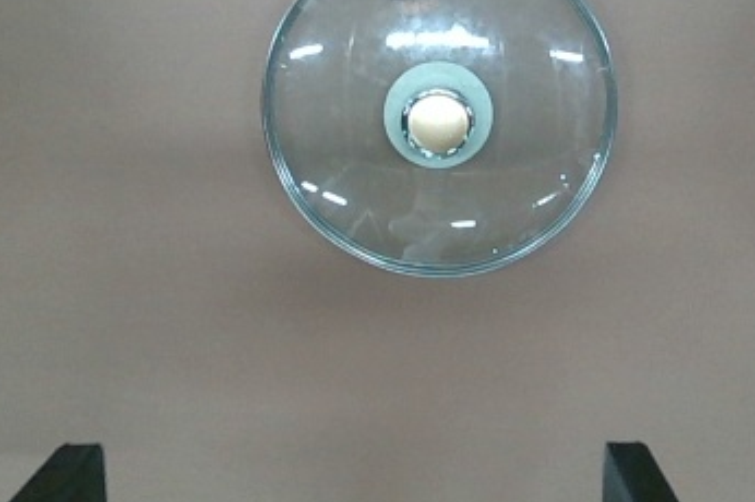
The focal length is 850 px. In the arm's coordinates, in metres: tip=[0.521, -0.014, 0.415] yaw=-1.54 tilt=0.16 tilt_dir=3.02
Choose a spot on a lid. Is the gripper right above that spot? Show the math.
Lid: at (439, 88)
Where the gripper would land: (408, 92)
Error right in the image ≈ 0.020 m
Error up in the image ≈ 0.002 m
Image right, in the arm's axes = (cos(yaw), sin(yaw)) = (cos(-1.54), sin(-1.54)) = (0.031, -1.000)
Image up, in the arm's axes = (-sin(yaw), cos(yaw)) = (1.000, 0.031)
Move = error right × image right + error up × image up = 0.020 × (0.031, -1.000) + 0.002 × (1.000, 0.031) = (0.003, -0.020) m
New position = tip + move = (0.521, -0.014) + (0.003, -0.020) = (0.524, -0.034) m
Distance to move = √(0.003² + (-0.020)²) = 0.02022 m
Lined up (within 0.02 m)? 0.02022 ≥ 0.02, so no
